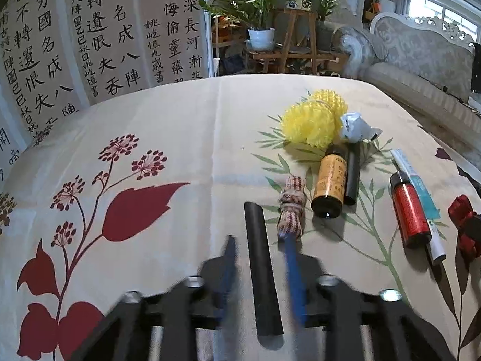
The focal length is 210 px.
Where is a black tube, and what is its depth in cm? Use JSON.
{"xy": [266, 301], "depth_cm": 10.7}
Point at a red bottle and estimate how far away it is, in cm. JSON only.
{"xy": [412, 221], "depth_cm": 13.0}
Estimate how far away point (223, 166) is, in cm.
18.8
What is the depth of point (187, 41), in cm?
74.4
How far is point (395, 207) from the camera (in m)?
0.162
